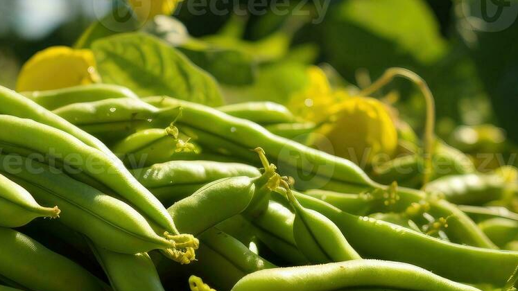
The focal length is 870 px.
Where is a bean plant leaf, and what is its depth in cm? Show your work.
Pixel: (154, 68)
Edge pixels: (93, 46), (222, 95)
Size in pixels = sqrt((222 - 93)**2 + (95 - 46)**2) = 138 px
True size ~ 5.6 cm
Distance from the camera = focal length * true size / size in pixels = 870 * 5.6 / 138 = 35.3 cm
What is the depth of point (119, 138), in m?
0.285
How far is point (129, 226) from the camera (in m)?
0.235
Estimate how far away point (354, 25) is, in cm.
60.4
